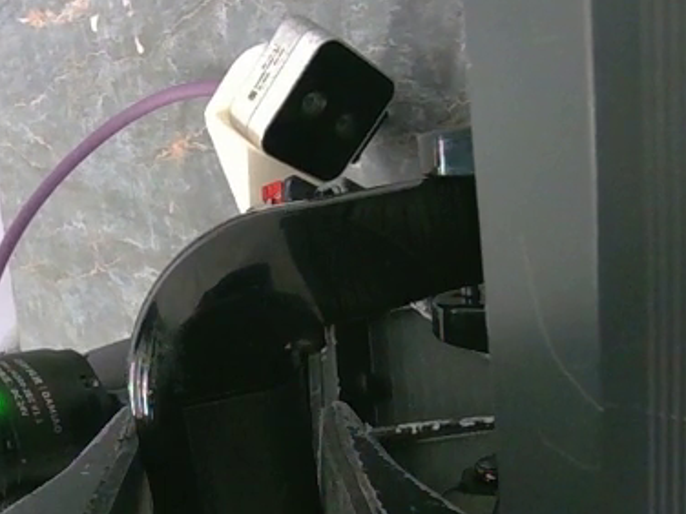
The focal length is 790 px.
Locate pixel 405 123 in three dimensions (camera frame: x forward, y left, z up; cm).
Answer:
(29.8, -2.2, 4.8)

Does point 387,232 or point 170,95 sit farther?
point 170,95

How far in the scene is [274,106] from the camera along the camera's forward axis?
24.7 centimetres

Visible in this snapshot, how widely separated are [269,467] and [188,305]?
0.101ft

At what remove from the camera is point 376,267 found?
0.128 meters

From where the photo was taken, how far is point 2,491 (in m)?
0.206

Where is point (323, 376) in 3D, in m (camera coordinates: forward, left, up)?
(0.131, 0.004, -0.020)

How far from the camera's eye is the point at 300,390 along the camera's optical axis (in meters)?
0.129

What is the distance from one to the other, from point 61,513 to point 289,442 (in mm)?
48

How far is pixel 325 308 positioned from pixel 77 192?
1.409 feet

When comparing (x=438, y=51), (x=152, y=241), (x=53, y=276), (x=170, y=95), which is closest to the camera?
(x=438, y=51)

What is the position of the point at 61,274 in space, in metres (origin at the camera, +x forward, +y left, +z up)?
(0.576, 0.213, -0.013)

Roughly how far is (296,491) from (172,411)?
1.00 inches

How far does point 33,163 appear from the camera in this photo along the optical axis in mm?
558

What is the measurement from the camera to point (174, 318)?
11.7cm

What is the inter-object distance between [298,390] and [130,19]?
0.337m

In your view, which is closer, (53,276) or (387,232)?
(387,232)

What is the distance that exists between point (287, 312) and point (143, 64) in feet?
1.065

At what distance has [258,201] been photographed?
25.3 centimetres

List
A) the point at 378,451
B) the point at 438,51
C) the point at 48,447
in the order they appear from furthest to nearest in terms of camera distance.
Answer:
the point at 438,51 → the point at 48,447 → the point at 378,451

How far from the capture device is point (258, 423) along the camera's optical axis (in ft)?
0.413

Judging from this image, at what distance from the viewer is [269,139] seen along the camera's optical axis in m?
0.249
